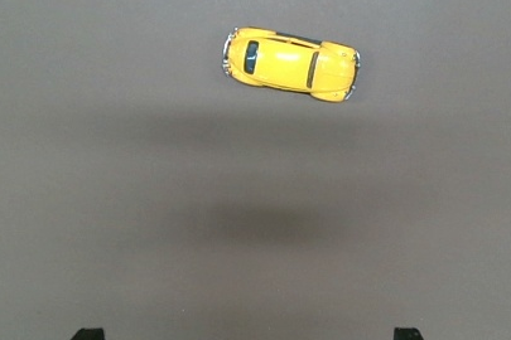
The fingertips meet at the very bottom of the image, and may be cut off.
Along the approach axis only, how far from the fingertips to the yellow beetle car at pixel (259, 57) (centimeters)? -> 22.6
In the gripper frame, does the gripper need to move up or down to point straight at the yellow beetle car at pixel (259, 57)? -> up
